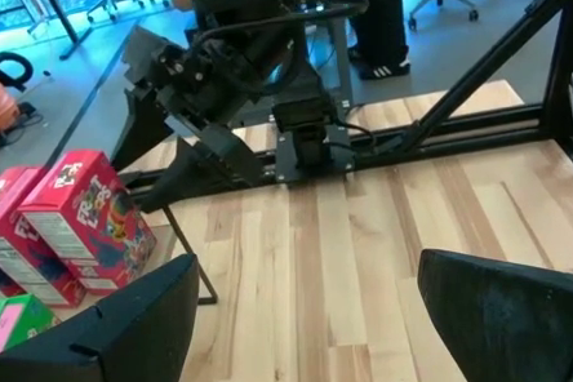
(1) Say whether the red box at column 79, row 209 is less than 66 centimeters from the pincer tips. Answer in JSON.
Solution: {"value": true}
